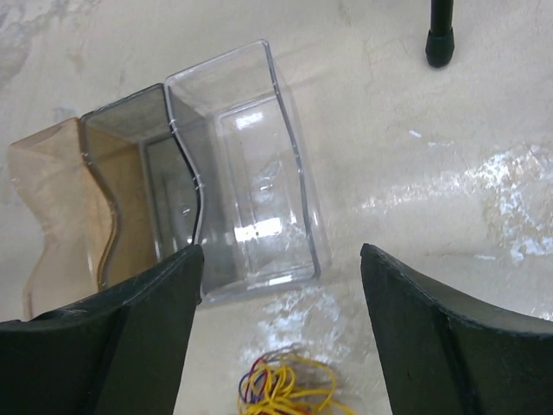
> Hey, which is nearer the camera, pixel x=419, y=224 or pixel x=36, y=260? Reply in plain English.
Between pixel x=419, y=224 and pixel x=36, y=260, the one closer to the camera is pixel x=419, y=224.
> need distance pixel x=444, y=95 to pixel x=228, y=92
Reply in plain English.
Straight-line distance, pixel x=444, y=95 to pixel x=228, y=92: 6.9 inches.
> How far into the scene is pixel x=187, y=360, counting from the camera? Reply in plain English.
The distance between the lens and pixel x=187, y=360 is 11.5 inches.
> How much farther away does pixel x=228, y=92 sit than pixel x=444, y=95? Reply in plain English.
The offset in depth of pixel x=228, y=92 relative to pixel x=444, y=95 is 2.1 inches.
